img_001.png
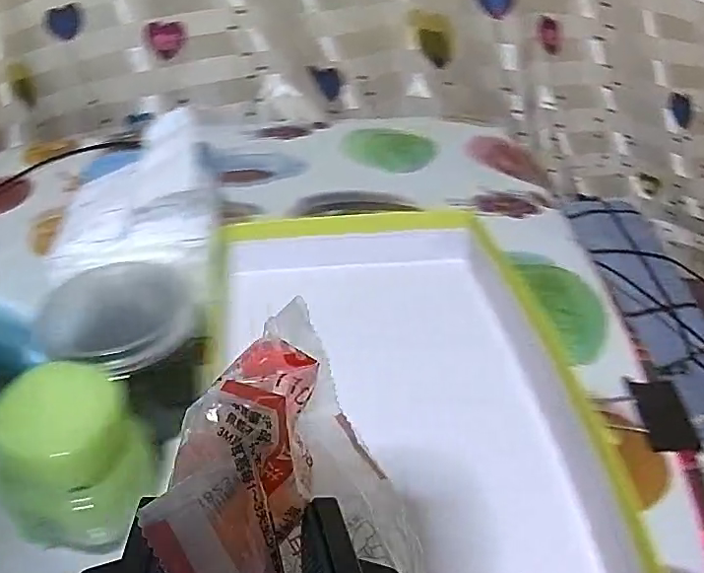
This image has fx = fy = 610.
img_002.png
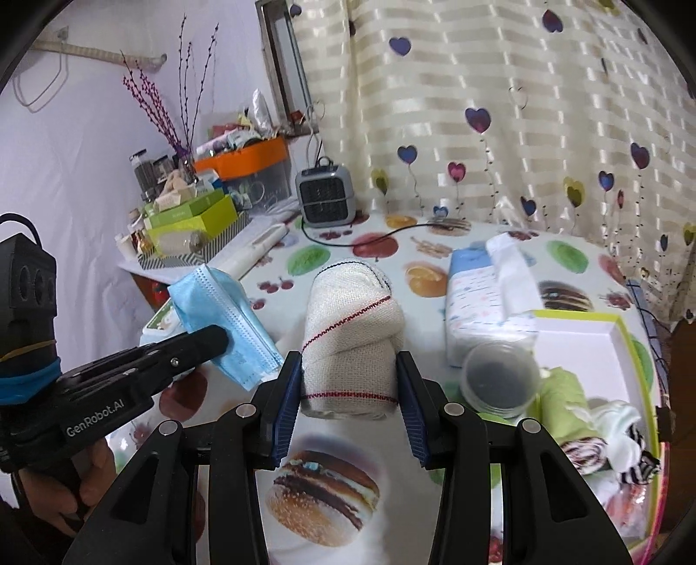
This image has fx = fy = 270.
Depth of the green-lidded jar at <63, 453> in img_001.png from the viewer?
Approximately 17.3 cm
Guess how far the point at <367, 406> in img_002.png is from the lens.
Approximately 9.5 cm
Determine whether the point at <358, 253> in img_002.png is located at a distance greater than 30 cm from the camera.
Yes
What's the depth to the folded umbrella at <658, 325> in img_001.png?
Approximately 62.4 cm
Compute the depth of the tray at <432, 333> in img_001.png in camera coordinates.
Approximately 32.0 cm
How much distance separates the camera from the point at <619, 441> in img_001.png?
Approximately 26.2 cm
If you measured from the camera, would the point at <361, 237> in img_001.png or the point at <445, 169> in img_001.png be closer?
The point at <361, 237> in img_001.png
